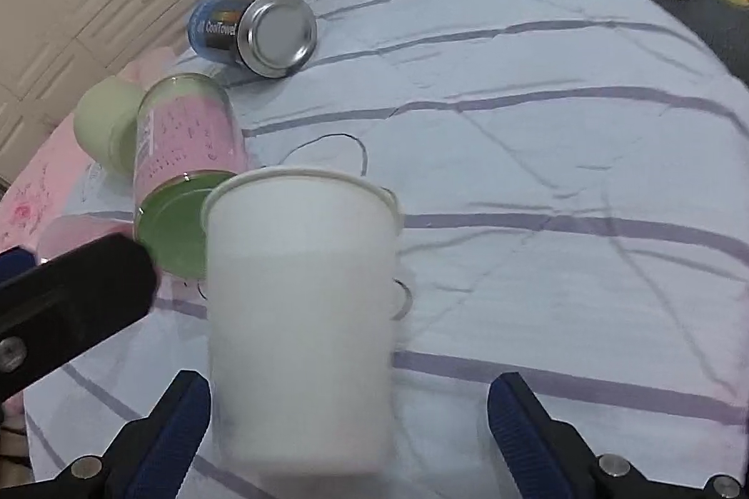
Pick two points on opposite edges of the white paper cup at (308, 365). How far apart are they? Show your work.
Real size ≈ 8.8 cm
Edges: (300, 167), (313, 476)
Size in pixels = √((313 - 300)² + (476 - 167)²) = 309 px
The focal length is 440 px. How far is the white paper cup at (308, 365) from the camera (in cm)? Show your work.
Depth = focal length × real size / size in pixels = 440 × 8.8 / 309 = 12.5 cm
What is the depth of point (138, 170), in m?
0.198
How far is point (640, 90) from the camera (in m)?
0.151
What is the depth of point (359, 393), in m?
0.121
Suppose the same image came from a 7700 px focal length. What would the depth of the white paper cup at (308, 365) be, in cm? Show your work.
Depth = focal length × real size / size in pixels = 7700 × 8.8 / 309 = 219.3 cm
